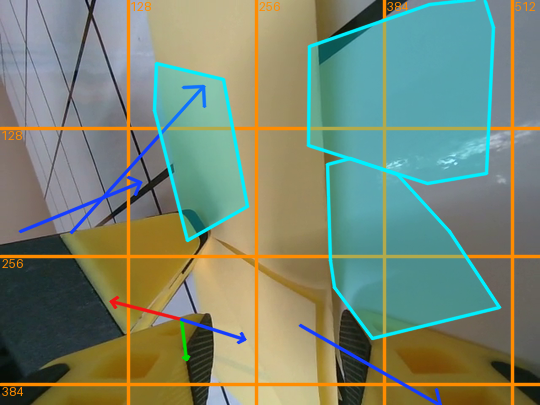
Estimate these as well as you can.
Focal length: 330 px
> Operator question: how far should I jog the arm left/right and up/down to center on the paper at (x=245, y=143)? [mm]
Approximately 10 millimetres to the left and 42 millimetres up.
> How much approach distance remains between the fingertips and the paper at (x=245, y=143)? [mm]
Approximately 38 millimetres.
